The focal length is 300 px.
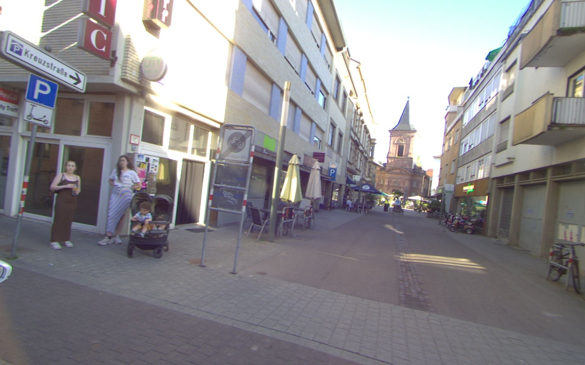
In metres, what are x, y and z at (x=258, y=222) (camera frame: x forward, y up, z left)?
(8.77, -0.88, 1.04)

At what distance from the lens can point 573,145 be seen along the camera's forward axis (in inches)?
428

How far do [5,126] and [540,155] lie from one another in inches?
780

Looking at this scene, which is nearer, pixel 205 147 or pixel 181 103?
pixel 181 103

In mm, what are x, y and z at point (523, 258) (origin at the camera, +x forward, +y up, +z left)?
(12042, -2603, -9210)

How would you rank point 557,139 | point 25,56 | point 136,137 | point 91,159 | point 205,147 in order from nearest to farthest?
point 25,56, point 136,137, point 205,147, point 557,139, point 91,159

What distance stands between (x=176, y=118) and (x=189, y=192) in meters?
2.27

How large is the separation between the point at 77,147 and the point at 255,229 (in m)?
5.68

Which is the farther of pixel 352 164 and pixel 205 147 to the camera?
pixel 352 164

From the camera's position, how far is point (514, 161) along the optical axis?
52.9ft

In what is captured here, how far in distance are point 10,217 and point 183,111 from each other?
4.92 metres

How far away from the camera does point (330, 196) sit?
1078 inches

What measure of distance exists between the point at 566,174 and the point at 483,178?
10127mm

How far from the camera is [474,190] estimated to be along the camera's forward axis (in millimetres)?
23269

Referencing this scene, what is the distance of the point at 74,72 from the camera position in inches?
209

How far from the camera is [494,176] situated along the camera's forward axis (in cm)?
1934

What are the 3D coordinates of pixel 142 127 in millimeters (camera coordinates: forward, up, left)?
(7078, 1441, 3554)

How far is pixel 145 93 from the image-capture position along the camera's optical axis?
250 inches

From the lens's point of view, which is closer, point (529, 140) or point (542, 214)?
point (529, 140)

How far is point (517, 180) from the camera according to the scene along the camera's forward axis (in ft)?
51.9

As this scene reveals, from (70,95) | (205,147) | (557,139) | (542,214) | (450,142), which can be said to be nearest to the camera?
(70,95)

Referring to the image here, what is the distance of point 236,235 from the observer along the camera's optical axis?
9031 mm

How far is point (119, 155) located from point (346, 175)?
2987 cm
